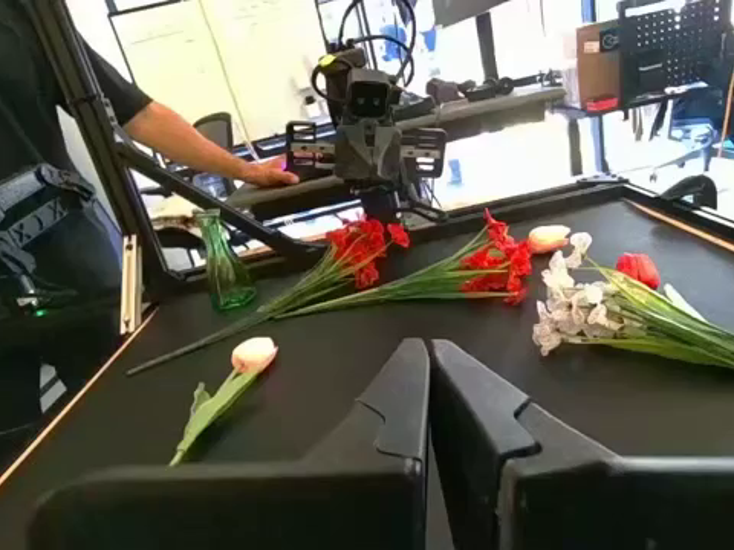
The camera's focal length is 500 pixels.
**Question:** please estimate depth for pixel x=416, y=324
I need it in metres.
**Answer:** about 0.51 m

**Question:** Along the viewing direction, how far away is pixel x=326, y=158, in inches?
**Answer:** about 22 in

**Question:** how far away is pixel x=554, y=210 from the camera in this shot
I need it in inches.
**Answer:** about 29 in

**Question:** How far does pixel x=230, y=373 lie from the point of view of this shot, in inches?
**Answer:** about 20 in

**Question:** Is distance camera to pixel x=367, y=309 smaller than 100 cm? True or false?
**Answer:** true

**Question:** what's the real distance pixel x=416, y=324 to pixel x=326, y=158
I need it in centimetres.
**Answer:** about 22 cm

